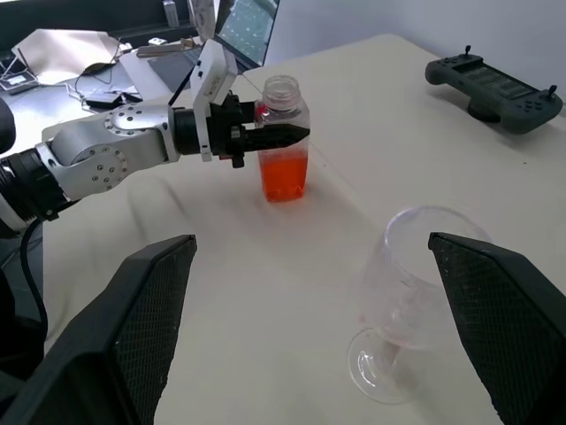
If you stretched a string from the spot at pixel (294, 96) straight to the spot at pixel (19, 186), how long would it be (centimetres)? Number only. 27.5
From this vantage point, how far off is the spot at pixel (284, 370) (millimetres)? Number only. 304
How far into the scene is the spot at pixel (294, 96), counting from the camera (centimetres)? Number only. 36.1
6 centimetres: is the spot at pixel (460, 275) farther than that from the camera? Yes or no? yes
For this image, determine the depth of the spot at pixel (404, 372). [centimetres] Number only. 29.9
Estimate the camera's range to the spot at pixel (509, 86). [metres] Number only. 0.533
